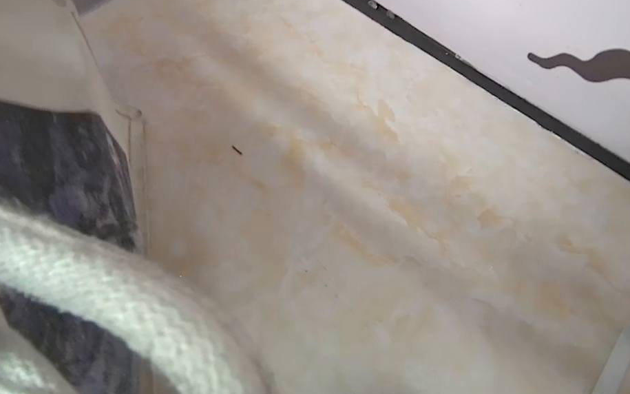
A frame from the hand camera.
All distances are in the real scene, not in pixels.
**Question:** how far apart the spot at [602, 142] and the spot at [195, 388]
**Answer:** about 19.3 in

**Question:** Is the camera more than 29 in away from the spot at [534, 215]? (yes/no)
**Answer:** no

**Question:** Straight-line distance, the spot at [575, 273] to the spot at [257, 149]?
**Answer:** about 11.1 in

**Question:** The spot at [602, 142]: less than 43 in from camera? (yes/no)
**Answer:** yes

